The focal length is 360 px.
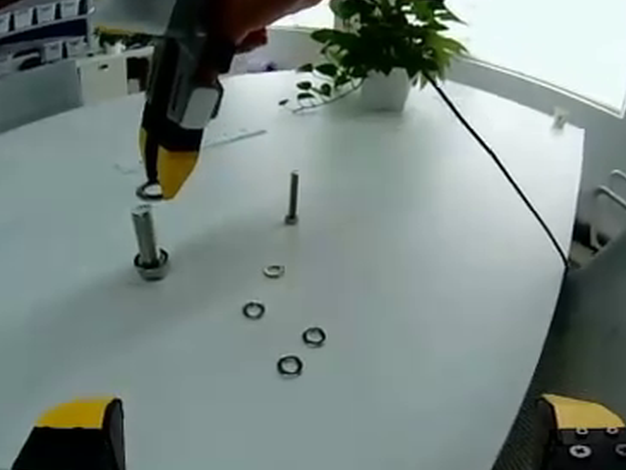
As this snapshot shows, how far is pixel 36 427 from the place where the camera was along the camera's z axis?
70 mm

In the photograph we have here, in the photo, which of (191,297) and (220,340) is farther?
(191,297)

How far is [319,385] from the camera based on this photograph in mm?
235

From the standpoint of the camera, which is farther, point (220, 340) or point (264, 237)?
point (264, 237)

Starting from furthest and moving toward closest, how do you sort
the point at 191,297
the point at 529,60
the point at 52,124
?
the point at 529,60 > the point at 52,124 > the point at 191,297

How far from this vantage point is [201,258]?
0.343 meters

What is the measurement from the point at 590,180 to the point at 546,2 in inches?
51.34

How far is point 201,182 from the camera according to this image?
484 millimetres

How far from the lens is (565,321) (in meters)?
0.307

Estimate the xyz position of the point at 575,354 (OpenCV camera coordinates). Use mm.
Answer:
(244, 109, 260)

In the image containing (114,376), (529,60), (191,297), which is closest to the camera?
(114,376)

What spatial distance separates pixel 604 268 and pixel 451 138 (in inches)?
22.40

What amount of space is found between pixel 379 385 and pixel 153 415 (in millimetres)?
156

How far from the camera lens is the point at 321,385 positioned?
235 millimetres

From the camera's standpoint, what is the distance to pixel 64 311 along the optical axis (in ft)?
0.853

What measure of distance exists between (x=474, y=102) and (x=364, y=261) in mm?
1369

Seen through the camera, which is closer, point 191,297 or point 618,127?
point 191,297

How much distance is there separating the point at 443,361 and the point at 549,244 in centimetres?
29.6

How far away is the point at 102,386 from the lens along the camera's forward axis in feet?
0.684

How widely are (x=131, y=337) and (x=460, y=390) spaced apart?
0.253 metres

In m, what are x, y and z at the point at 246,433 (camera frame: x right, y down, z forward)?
(-0.042, 0.122, 0.199)

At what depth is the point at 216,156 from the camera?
565 mm

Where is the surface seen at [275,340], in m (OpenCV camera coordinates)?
(-0.029, 0.080, 0.266)
